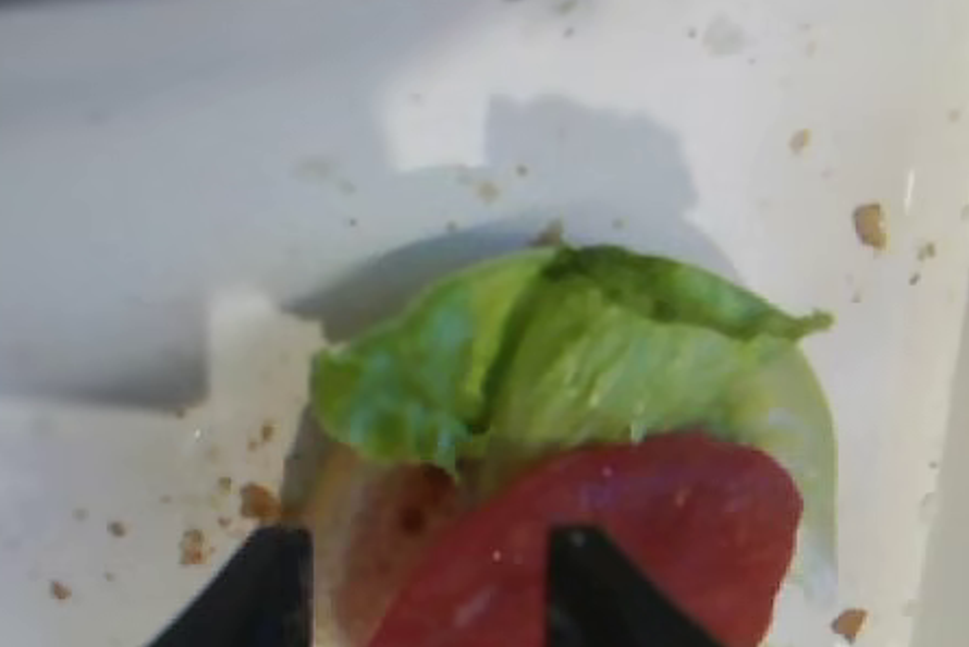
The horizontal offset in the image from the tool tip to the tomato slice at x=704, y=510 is 4.2cm to the right.
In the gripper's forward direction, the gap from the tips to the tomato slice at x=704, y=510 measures 4.1cm.
